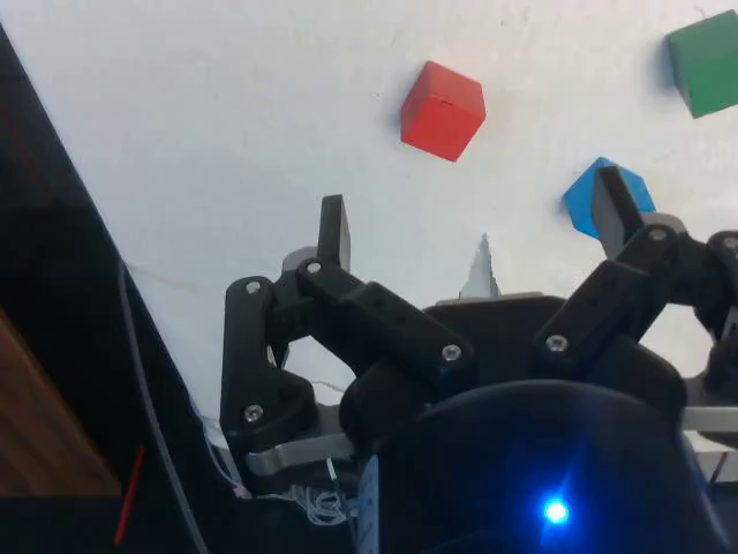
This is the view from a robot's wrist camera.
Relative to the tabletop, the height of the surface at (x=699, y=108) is 5.0 cm.
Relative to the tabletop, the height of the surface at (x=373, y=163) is 0.0 cm.
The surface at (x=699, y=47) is 3.3 cm above the tabletop.
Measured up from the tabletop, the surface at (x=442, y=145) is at 5.1 cm.
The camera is 52.3 cm above the tabletop.
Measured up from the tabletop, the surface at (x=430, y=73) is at 1.9 cm.
